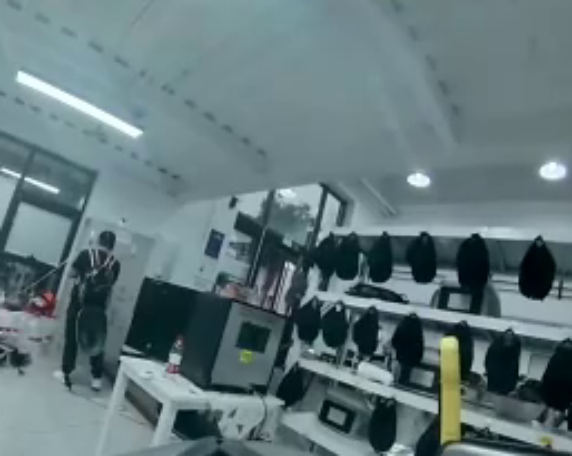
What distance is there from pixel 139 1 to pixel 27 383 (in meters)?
3.189

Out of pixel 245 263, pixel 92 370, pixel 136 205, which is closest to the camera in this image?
pixel 92 370

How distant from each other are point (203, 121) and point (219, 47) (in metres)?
0.946

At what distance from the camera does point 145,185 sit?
4.660 meters

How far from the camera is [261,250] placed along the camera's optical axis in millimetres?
6435

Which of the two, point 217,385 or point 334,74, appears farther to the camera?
point 334,74

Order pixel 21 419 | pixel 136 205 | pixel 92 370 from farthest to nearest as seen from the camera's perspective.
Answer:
1. pixel 136 205
2. pixel 92 370
3. pixel 21 419

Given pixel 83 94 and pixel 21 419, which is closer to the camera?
pixel 21 419

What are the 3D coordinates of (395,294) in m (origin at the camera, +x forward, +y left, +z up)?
(1.848, -0.612, -0.357)

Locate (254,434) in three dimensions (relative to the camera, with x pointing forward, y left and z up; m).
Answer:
(1.580, 0.129, -1.104)

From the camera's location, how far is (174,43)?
2.271 m

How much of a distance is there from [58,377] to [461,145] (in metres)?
4.134

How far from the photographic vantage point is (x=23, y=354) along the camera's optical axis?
8.257 ft

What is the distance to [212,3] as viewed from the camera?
1.902 metres

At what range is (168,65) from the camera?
2.521m

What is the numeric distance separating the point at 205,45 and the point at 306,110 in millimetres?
959

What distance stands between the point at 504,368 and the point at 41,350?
13.802 feet

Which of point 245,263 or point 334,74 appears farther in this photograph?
point 245,263

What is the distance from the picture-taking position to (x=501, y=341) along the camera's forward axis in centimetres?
131.1

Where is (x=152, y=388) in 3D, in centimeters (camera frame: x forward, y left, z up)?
(133.7, 59.9, -74.0)

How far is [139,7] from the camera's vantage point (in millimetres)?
1945

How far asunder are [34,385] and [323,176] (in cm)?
340.5

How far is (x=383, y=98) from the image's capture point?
2.472 metres
